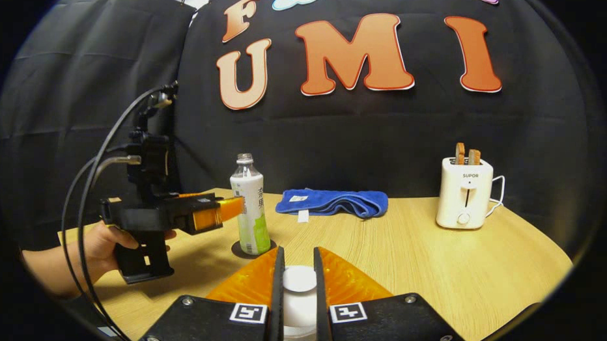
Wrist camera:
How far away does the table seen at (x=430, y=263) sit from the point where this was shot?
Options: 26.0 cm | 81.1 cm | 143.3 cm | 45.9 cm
26.0 cm
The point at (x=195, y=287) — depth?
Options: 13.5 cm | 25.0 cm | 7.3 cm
25.0 cm
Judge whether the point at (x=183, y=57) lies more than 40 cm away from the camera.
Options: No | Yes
Yes
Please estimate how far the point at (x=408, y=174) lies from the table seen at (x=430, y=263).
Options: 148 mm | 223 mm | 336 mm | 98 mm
336 mm
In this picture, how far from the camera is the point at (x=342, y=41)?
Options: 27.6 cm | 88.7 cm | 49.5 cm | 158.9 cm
49.5 cm
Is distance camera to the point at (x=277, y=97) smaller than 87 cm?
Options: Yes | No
Yes
